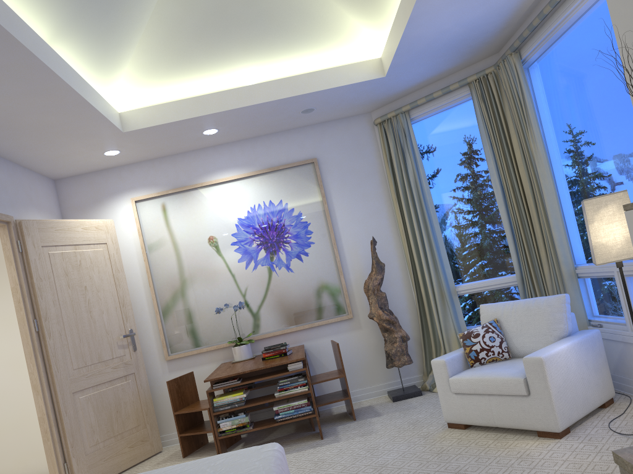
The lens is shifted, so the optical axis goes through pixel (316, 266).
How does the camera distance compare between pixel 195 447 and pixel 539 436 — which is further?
pixel 195 447

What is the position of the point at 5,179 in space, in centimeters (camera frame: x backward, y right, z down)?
(-396, -225, -63)

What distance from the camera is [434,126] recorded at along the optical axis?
4.63 m

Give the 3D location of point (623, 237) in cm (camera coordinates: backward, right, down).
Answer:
(-254, 142, -13)

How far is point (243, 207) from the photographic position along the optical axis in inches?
191

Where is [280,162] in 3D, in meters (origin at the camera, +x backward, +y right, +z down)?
(-4.90, -0.32, -0.93)

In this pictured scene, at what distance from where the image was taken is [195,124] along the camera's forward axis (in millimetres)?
4223

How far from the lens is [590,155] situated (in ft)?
11.2

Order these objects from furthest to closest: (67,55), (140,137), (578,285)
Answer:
(140,137) > (578,285) > (67,55)

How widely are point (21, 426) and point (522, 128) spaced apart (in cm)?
475

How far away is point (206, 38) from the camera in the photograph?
383 cm

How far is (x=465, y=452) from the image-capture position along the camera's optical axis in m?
3.04

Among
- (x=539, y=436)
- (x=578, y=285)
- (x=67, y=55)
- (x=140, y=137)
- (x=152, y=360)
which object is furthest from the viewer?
(x=152, y=360)

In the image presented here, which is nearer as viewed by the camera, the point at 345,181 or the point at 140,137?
the point at 140,137

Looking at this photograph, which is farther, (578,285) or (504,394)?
(578,285)

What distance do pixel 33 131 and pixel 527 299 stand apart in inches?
135

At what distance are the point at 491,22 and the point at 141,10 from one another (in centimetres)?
225

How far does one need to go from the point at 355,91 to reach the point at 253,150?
111 centimetres

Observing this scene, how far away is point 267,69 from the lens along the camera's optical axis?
413cm

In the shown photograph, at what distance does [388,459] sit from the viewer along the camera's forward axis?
3.20 metres

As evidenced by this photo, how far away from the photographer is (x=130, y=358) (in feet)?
14.9

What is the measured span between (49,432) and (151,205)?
2.03m

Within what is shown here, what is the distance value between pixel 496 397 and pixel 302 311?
206 centimetres
